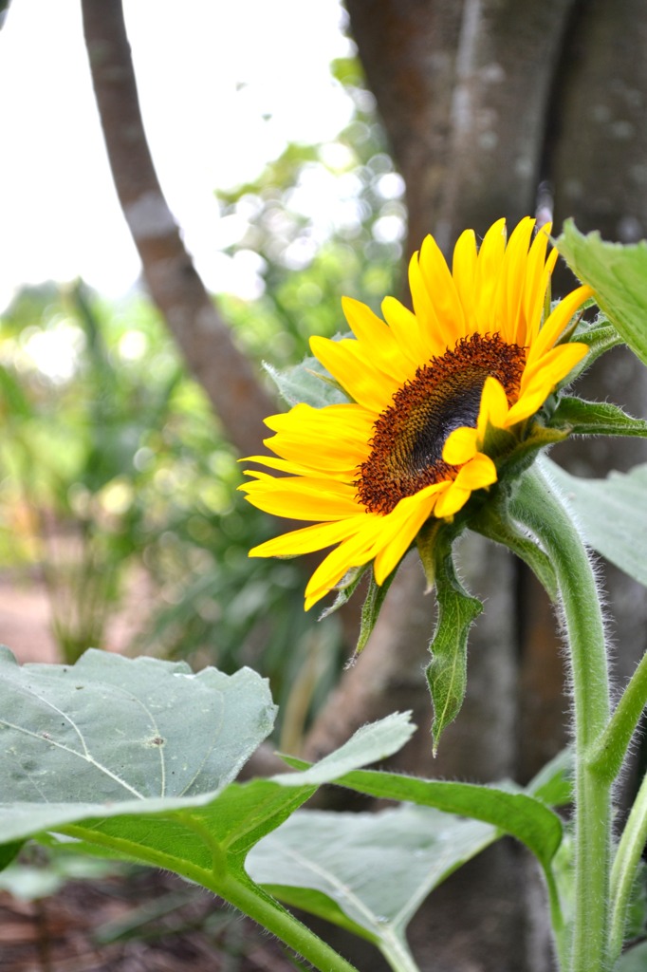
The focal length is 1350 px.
What's the range from the camera to the yellow petal at column 514, row 281?
Answer: 14.8 inches
Estimate depth: the dark flower center at column 434, row 418.
Answer: 16.1 inches
Kindly provide the distance between the green sepal at column 450, row 640 and the dark flower center at column 434, row 418.
Answer: 3.1 inches
dist the yellow petal at column 514, row 281 to the spot at column 554, row 555?
Answer: 3.0 inches
